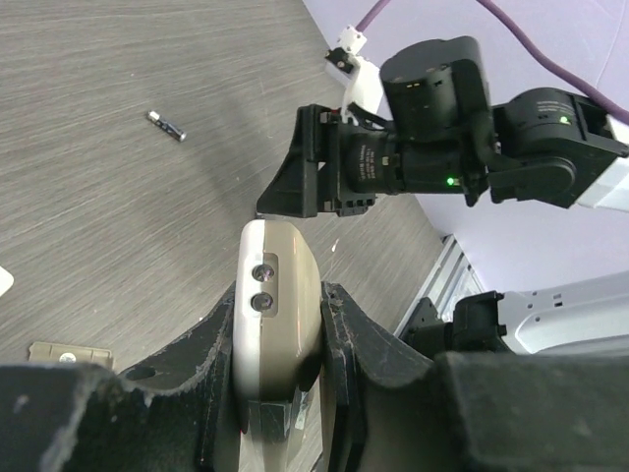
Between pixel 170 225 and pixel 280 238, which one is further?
pixel 170 225

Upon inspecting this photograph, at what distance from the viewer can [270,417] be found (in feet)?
0.33

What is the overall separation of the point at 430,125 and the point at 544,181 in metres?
0.09

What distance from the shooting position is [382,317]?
60.3 cm

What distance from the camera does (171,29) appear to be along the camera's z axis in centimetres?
49.2

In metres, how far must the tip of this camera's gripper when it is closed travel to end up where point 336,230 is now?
0.45

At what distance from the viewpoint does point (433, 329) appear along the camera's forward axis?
58.8 centimetres

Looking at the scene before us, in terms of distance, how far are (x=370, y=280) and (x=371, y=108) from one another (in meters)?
0.28

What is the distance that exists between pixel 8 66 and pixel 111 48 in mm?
106

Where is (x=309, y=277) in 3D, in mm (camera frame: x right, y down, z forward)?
(-1, 11, 110)

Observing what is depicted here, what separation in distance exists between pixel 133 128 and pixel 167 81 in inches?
3.34

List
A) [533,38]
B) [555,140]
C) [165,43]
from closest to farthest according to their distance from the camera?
[555,140], [165,43], [533,38]

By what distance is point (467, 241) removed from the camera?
0.84m

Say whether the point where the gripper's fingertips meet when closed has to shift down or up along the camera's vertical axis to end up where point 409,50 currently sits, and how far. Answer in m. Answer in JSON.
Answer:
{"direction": "up", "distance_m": 0.154}

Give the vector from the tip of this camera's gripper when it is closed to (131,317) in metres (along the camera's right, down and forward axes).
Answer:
(-0.144, 0.049, 0.199)

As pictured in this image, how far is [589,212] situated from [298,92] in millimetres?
521

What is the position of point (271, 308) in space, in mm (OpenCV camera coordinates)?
(-10, 17, 100)

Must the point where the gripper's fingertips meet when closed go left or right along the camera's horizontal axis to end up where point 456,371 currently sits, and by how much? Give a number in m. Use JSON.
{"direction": "right", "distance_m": 0.022}

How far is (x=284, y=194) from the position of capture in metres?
0.42

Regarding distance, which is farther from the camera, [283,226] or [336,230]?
[336,230]

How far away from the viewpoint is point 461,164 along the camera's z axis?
0.33 m

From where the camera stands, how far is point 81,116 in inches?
14.75

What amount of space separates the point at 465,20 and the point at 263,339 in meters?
0.73

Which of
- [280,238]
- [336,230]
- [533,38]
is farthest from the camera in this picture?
[533,38]

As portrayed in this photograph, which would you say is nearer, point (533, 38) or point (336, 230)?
point (336, 230)

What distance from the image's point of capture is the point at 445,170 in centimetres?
33.9

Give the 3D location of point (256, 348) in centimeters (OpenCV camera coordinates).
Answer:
(-1.3, 2.6, 9.7)
